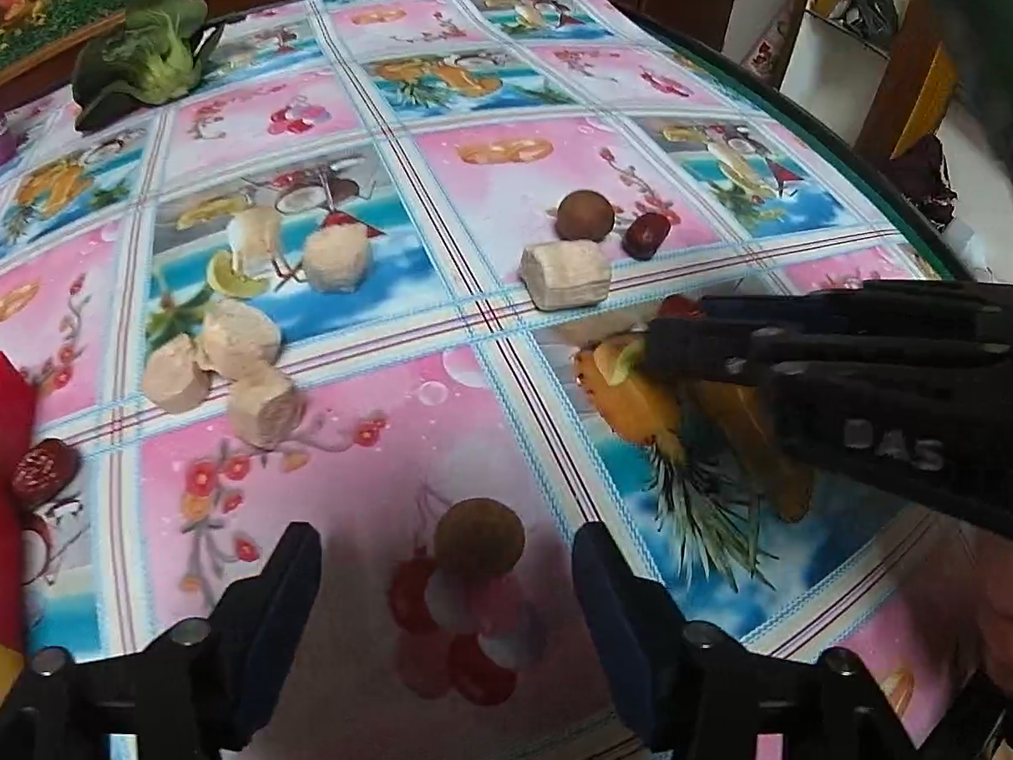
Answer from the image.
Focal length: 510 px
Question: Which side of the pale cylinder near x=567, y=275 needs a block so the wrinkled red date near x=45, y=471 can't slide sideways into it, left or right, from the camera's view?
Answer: left

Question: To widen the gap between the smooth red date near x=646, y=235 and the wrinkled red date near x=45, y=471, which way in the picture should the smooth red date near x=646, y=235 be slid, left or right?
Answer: right

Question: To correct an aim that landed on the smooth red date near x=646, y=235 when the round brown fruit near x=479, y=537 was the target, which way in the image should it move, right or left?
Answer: left

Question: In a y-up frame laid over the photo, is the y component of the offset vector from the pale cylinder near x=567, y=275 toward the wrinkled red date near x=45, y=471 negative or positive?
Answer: negative

